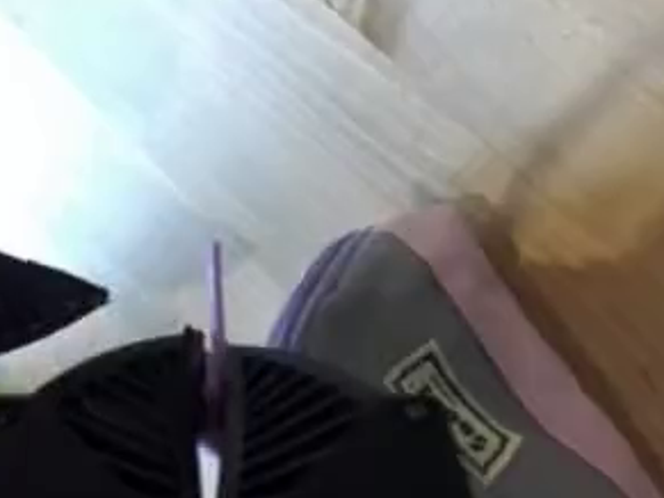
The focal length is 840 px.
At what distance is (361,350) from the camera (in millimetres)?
239

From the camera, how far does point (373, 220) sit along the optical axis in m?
0.306

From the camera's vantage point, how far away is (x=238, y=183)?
32.6 centimetres

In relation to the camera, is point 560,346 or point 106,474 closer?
point 106,474

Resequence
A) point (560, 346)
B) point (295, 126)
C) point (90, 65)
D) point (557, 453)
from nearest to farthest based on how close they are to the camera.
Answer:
point (557, 453)
point (560, 346)
point (295, 126)
point (90, 65)

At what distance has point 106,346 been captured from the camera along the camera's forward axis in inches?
14.45

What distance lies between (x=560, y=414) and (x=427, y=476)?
14.1 cm

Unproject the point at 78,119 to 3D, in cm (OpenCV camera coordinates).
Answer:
(-10.9, -5.6, 35.3)

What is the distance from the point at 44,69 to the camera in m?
0.356

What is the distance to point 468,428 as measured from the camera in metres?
0.242

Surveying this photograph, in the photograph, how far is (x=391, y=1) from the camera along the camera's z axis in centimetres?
29.2

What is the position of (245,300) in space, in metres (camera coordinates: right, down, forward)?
(-0.035, 0.021, 0.333)

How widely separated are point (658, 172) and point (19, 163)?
0.260 metres

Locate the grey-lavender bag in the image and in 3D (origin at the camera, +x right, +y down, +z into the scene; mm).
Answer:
(500, 448), at (47, 57, 244)

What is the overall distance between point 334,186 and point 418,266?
6.8 centimetres

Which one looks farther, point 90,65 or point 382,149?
point 90,65

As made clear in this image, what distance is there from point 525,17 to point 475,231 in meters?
0.069

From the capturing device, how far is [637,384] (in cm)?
28.0
